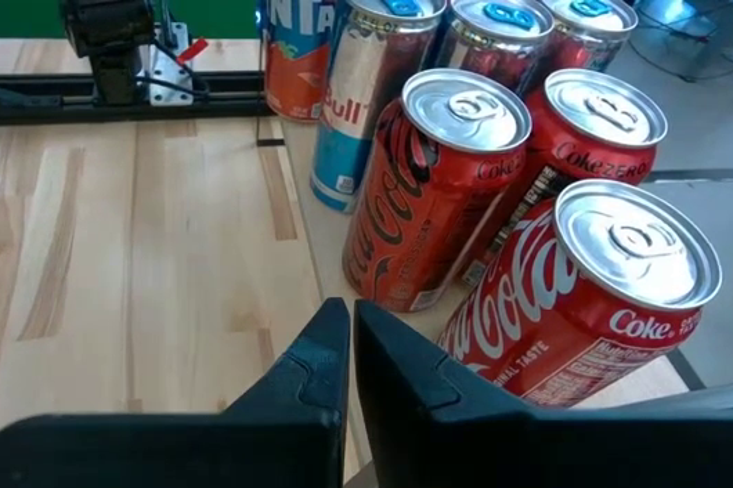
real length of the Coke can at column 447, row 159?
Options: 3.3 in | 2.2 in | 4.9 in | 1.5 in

4.9 in

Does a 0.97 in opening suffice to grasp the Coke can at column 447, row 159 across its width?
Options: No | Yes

No

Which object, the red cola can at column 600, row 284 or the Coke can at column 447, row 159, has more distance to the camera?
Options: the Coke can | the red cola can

the Coke can

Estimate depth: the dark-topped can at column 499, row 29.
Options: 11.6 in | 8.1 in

8.1 in

